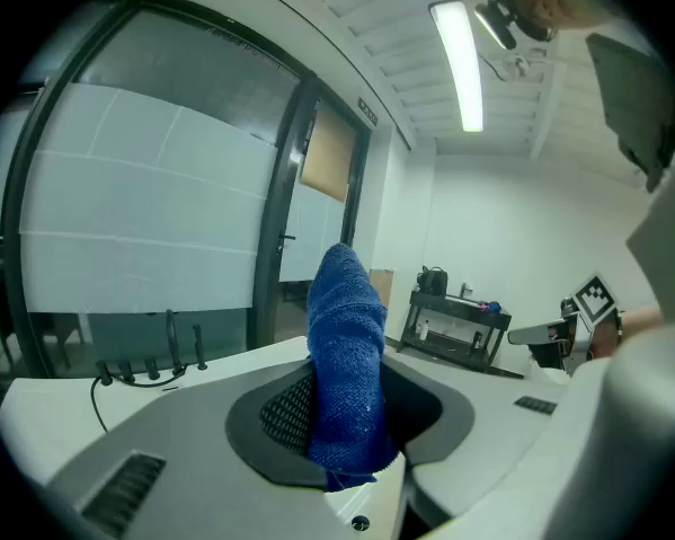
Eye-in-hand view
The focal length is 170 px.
- Depth ordering question: pixel (245, 265) in front of pixel (490, 188) relative to the camera?
- yes
- From where this photo was taken, how far away is pixel (299, 332)? Give it in metres.
- 1.53 m
- Estimate how far from the lens pixel (206, 214) is. Give it in metres.
- 0.82 m
- What is the direct line distance between pixel (442, 327) and pixel (299, 332)? Give it in metres.
- 1.59 m
- How far into the scene is pixel (442, 327), counting from the camera? Give it in metres.
- 1.72 m
- So how far away from us is pixel (437, 274) in this picture? Give it in metres.
- 1.52 m
